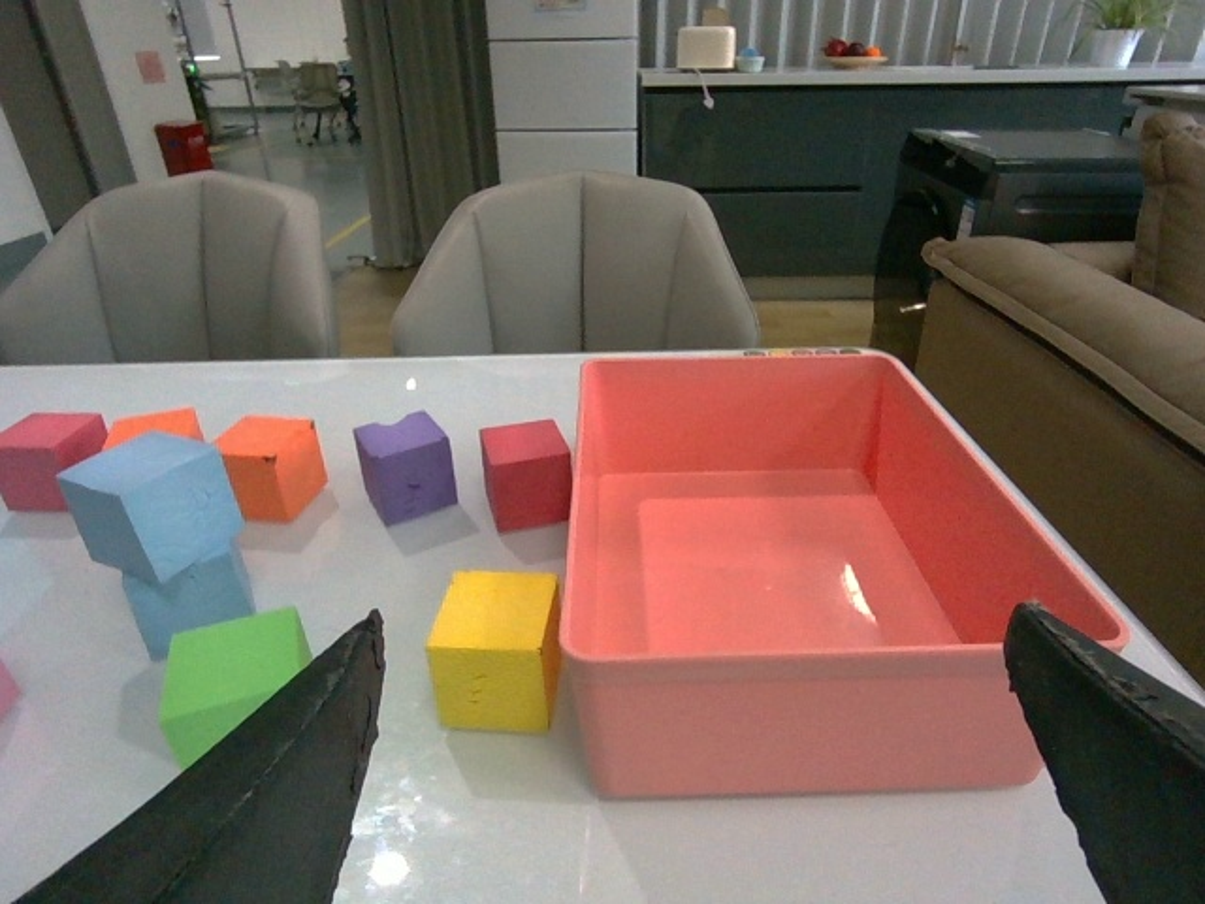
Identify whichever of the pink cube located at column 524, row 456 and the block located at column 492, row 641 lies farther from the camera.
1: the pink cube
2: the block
1
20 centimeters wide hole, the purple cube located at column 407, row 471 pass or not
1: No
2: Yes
2
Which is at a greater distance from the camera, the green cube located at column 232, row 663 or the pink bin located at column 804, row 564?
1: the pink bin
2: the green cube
1
